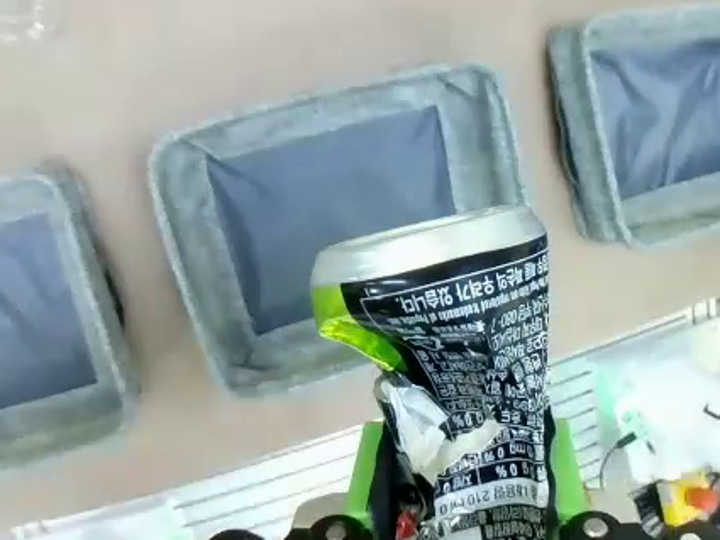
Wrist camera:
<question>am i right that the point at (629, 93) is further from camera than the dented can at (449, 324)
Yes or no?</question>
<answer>Yes</answer>
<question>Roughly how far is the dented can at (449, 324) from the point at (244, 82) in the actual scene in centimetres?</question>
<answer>Estimated: 44.5 cm.</answer>
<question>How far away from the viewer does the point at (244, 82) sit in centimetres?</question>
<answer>I'd say 50.5 cm.</answer>
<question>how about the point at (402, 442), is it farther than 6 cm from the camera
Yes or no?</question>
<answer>Yes</answer>
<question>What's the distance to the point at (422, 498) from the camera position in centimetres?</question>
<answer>I'd estimate 12.0 cm.</answer>
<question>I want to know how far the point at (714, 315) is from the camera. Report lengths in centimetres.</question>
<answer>Somewhere near 81.5 cm.</answer>
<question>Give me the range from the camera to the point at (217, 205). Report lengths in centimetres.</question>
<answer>Depth: 51.3 cm.</answer>
